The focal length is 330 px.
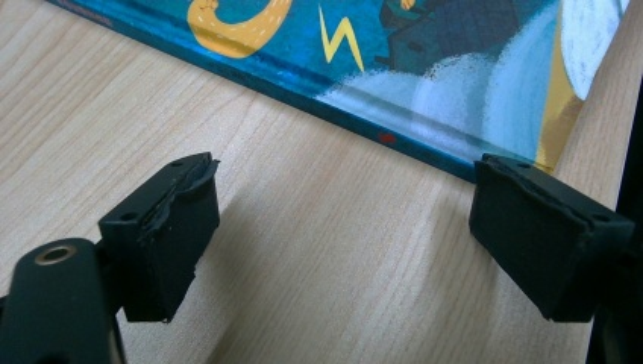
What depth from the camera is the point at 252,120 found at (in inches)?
4.58

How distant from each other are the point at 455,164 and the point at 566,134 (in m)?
0.04

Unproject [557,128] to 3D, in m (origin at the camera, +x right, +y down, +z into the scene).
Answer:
(0.079, -0.018, 0.109)

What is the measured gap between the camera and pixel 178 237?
71 mm

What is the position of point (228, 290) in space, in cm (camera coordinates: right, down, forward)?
(-2.6, 3.1, 9.3)

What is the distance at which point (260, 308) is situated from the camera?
3.58 inches

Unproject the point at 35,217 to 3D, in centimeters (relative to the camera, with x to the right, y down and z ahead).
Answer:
(-8.8, 1.1, 10.0)

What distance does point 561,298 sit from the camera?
0.06 metres

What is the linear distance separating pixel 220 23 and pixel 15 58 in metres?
0.08

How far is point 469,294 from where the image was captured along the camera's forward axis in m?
0.09

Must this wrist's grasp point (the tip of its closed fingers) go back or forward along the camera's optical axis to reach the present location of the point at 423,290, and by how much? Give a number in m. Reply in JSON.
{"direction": "back", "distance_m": 0.018}

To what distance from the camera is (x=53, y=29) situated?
0.13m

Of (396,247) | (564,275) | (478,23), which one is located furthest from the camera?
(478,23)

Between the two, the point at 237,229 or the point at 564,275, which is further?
the point at 237,229

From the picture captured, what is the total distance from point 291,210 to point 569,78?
105 mm

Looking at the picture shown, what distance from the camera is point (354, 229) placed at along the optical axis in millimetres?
101

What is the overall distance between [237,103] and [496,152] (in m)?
0.09

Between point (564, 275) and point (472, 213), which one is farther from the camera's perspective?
point (472, 213)

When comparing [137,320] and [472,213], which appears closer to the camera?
[137,320]

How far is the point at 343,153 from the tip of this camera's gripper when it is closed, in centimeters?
1.2

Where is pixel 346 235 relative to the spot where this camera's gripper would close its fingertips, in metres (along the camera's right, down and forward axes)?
(-0.002, 0.014, -0.012)

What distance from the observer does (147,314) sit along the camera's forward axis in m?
0.07

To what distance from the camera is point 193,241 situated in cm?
7.8

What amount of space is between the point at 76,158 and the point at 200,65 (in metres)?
0.05

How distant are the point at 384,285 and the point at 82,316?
0.07 metres

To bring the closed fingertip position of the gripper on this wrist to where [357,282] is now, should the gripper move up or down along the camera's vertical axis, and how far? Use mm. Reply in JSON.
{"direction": "down", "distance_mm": 27}

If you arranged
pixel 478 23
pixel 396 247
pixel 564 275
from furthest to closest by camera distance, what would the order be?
pixel 478 23, pixel 396 247, pixel 564 275
